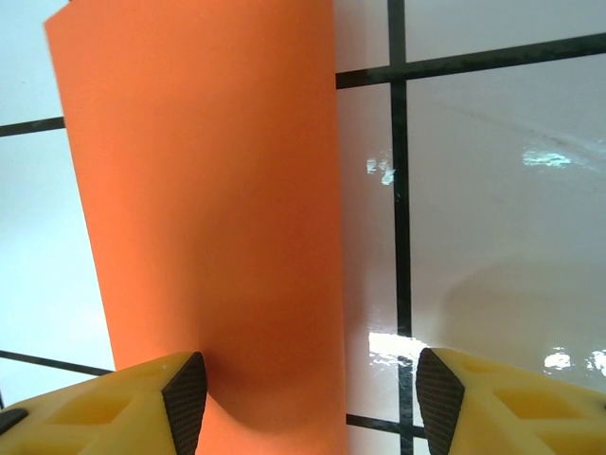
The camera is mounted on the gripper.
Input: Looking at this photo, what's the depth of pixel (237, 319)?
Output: 104 mm
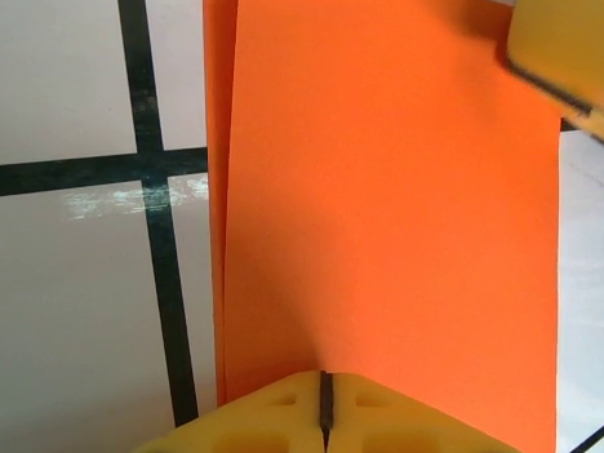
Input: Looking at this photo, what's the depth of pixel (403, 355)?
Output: 108 mm
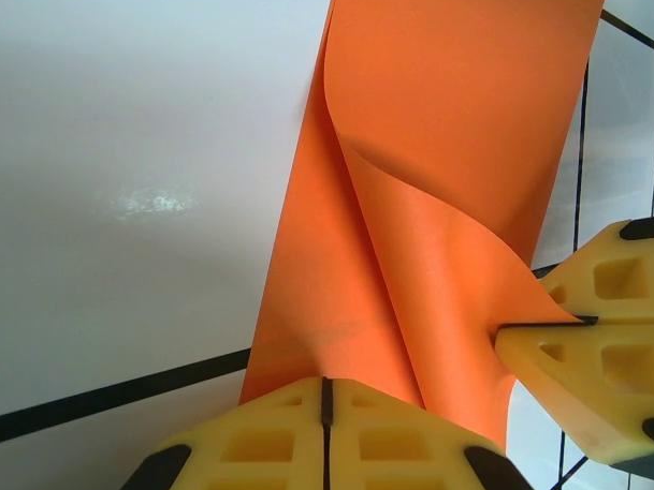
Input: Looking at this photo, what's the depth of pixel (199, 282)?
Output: 76 mm
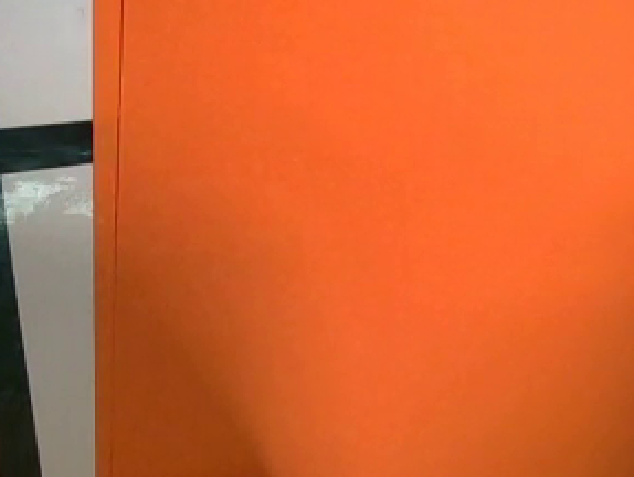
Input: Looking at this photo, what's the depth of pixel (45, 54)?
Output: 78 mm
